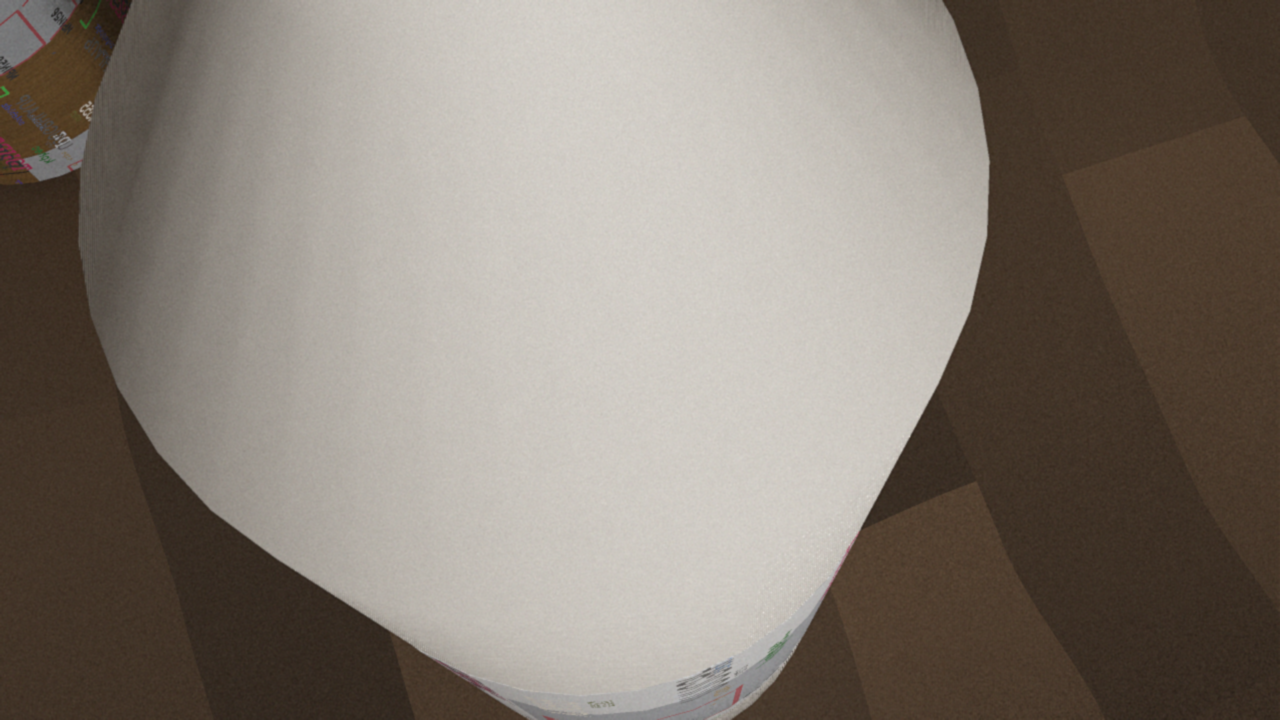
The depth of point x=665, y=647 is 0.175 metres.
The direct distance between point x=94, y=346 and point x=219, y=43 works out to 0.310 metres.
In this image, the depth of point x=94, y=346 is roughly 0.395 metres.
